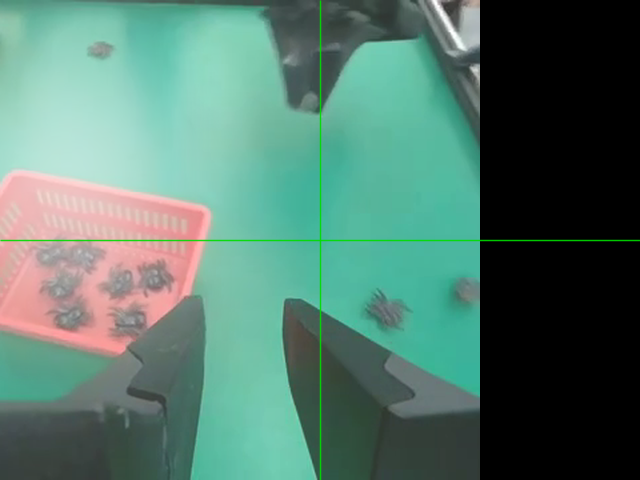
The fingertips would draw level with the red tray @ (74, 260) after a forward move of 215 millimetres.
